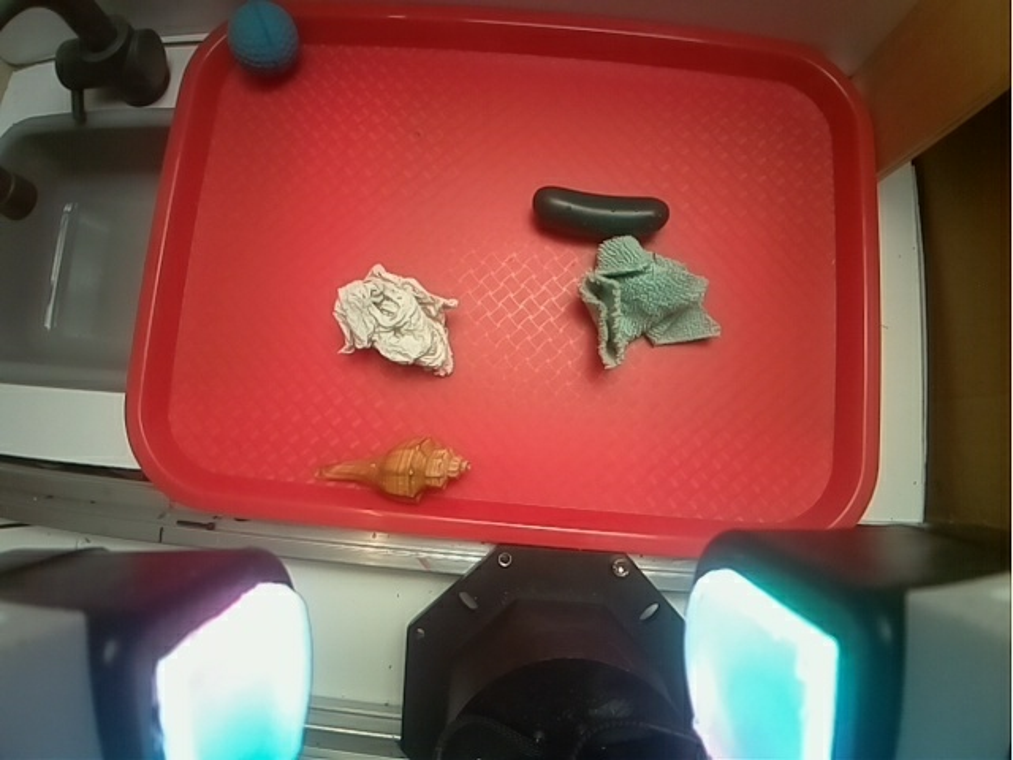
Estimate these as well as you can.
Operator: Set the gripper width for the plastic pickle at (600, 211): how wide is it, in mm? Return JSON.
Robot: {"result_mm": 24}
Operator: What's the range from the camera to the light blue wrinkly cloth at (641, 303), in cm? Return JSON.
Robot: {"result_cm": 27.1}
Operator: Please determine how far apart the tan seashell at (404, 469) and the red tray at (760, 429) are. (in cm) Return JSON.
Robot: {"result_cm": 19.7}
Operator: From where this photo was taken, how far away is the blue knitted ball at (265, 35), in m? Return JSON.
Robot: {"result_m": 0.287}
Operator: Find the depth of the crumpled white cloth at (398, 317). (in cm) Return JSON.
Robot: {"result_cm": 26.5}
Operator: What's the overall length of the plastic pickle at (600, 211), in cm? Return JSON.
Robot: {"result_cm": 7.3}
